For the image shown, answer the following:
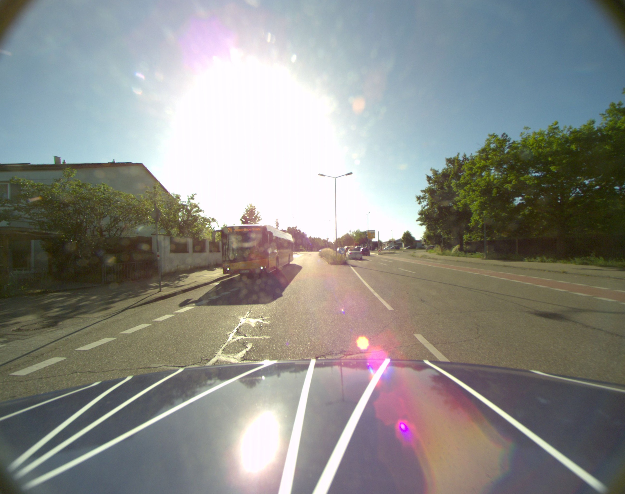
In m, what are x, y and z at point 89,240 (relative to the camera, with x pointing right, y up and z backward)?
(-11.82, 0.50, -11.59)

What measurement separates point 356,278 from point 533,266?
537 inches

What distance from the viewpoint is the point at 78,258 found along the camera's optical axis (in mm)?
9931

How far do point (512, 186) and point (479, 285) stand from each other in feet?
39.4

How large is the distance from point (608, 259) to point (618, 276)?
6.40 metres

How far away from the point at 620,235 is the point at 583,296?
47.2 feet

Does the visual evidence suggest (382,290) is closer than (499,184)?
Yes

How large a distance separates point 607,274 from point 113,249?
25972 millimetres

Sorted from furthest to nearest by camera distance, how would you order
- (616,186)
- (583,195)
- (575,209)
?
1. (575,209)
2. (583,195)
3. (616,186)

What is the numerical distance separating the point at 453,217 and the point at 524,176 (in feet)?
40.3

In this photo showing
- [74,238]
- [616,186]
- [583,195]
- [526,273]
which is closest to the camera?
[74,238]

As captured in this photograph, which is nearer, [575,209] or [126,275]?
[126,275]

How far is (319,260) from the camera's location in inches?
1034

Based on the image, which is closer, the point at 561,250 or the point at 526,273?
the point at 526,273

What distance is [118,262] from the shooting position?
1059 cm

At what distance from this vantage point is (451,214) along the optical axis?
26719 mm

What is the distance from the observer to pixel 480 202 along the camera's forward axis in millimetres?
18233

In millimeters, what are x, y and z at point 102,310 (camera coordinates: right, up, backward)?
(-6009, -1744, -6240)

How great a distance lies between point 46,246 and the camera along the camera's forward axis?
392 inches

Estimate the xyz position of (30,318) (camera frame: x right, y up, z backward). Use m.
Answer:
(-7.27, -1.77, -5.63)

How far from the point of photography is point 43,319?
558cm

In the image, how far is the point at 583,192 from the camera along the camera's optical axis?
1680 cm

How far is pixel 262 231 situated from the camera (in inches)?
458
